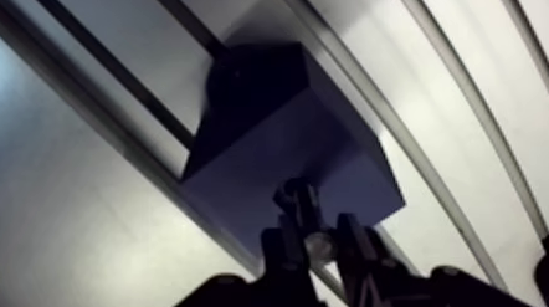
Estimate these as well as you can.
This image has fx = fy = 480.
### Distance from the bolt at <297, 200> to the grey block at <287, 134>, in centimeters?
approx. 2.8 centimetres

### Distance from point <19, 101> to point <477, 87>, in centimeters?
approx. 26.8 centimetres

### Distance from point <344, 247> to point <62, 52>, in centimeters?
approx. 19.4 centimetres

